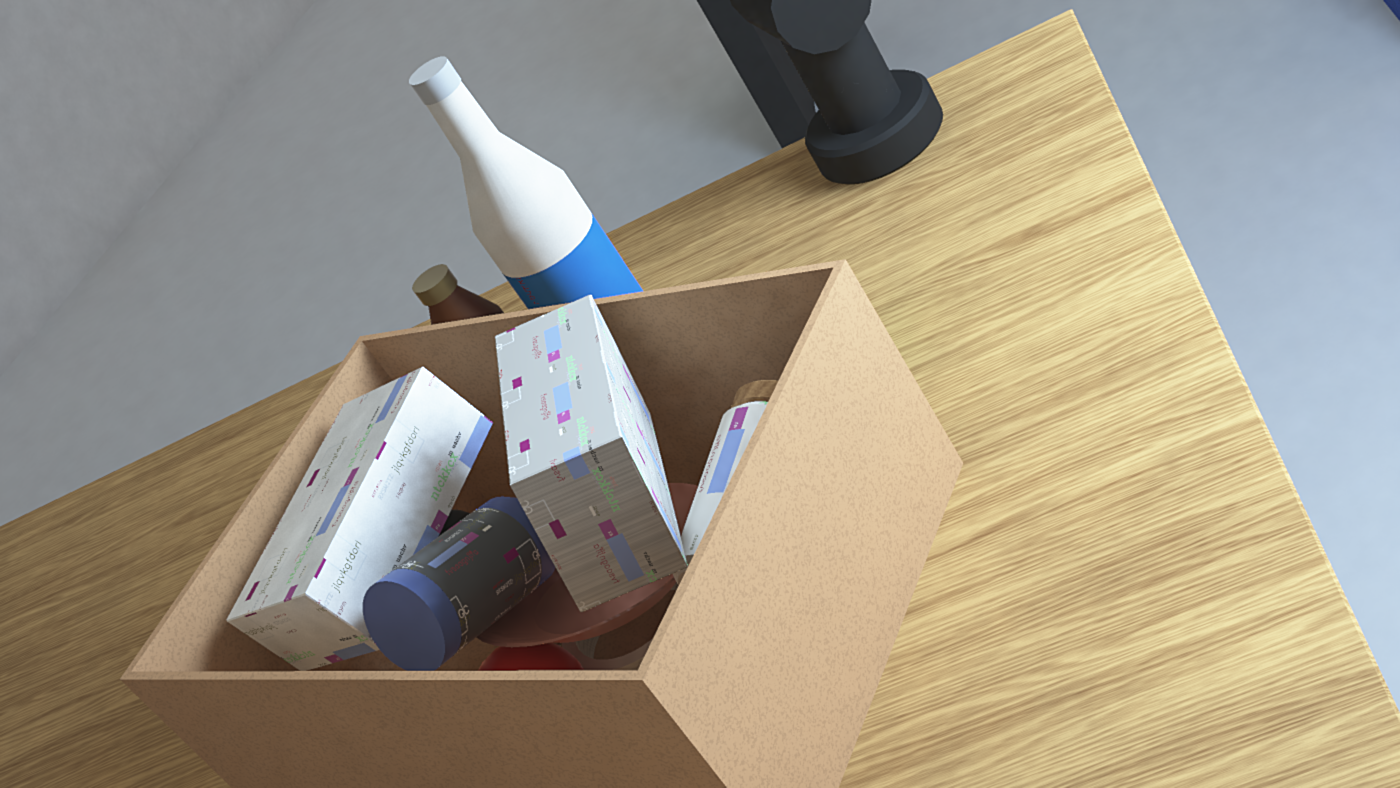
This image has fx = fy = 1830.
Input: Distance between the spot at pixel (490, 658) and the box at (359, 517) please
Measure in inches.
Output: 4.6 inches
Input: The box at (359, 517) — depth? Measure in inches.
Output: 43.2 inches
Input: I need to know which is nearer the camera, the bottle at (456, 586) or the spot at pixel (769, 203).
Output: the bottle at (456, 586)
